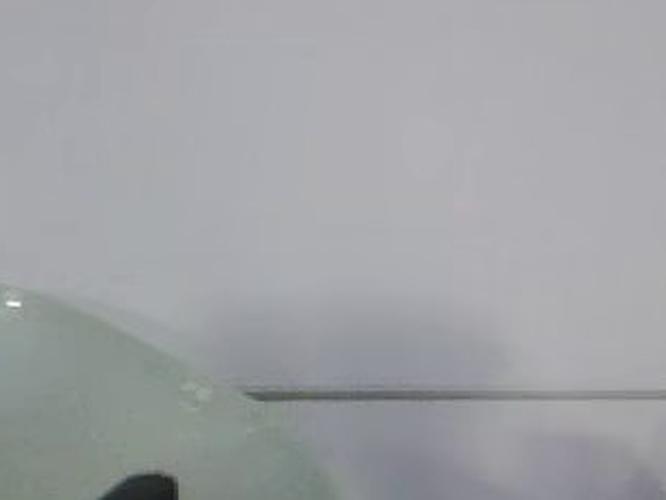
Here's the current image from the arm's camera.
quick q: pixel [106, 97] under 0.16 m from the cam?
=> No.
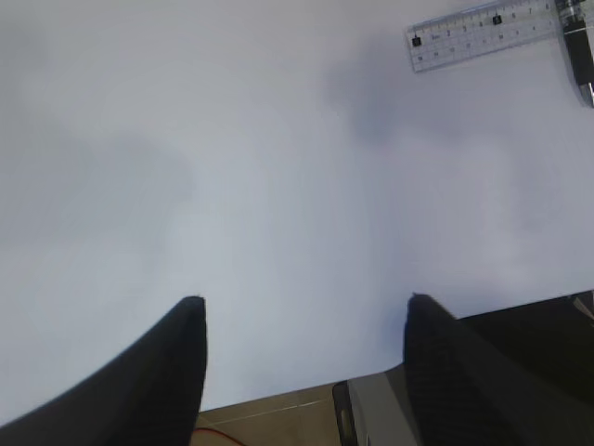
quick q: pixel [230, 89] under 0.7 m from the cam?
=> Yes.
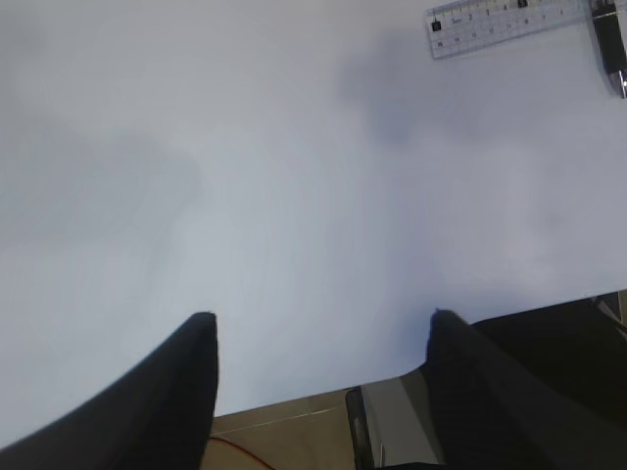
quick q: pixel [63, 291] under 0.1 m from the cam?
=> No.
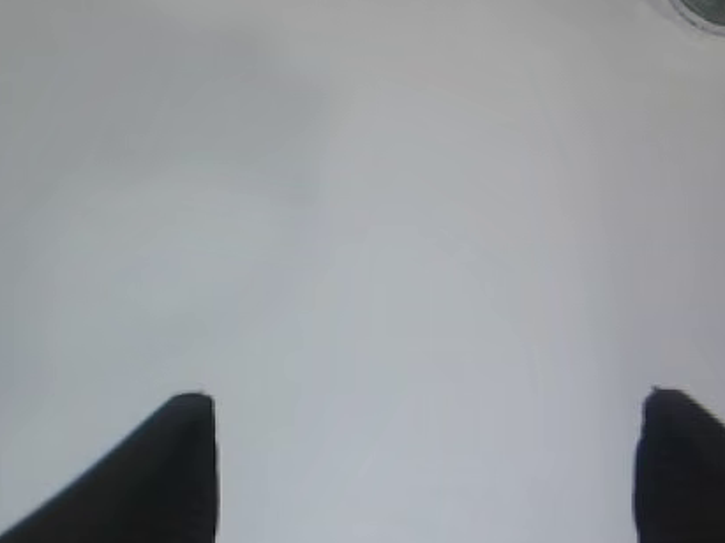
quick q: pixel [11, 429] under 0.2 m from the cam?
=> No.
